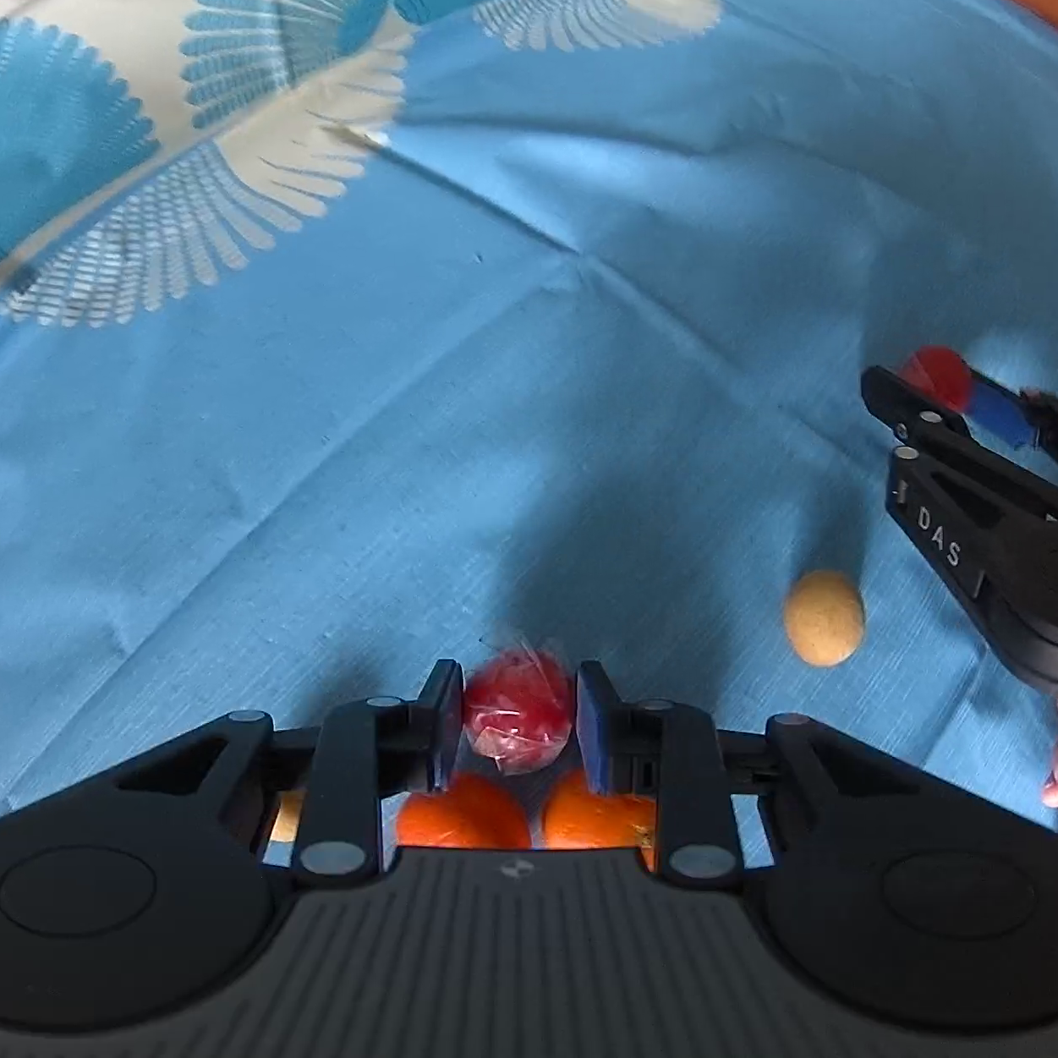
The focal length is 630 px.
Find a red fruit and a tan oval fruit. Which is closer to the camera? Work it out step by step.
Red fruit: at (519, 700), depth ≈ 14.1 cm
Tan oval fruit: at (825, 609), depth ≈ 16.1 cm
Depths: 14.1 < 16.1
Closer: red fruit
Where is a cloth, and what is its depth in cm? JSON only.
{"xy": [321, 326], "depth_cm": 22.4}
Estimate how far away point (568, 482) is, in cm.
19.6
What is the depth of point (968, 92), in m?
0.309
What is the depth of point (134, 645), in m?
0.180
